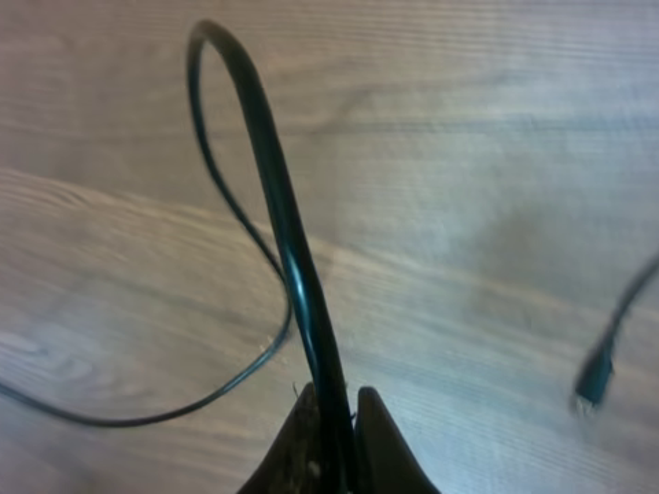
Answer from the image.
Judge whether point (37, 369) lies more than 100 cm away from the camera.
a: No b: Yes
a
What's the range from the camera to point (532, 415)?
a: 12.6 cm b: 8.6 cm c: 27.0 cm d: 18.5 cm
c
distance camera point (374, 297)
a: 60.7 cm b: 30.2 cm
b
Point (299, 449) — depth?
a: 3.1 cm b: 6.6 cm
b
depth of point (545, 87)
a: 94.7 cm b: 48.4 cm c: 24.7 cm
c
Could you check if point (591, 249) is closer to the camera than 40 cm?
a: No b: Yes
b
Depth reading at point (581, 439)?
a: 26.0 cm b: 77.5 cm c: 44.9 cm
a
